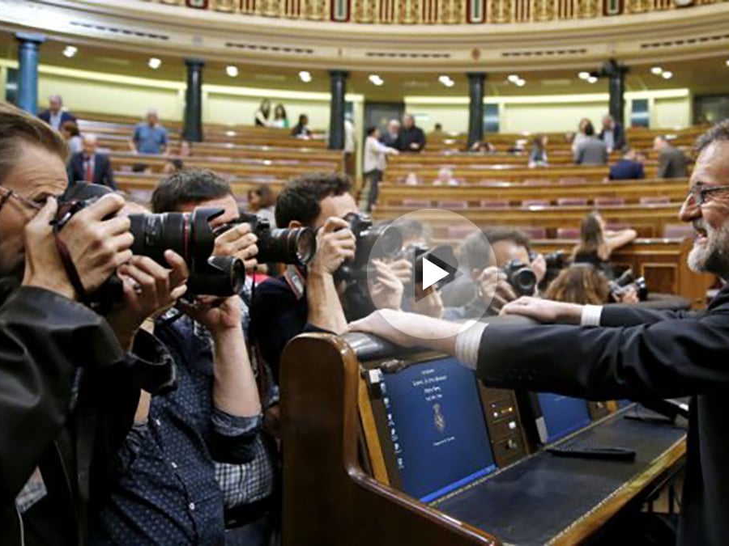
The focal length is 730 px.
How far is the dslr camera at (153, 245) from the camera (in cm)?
99.4
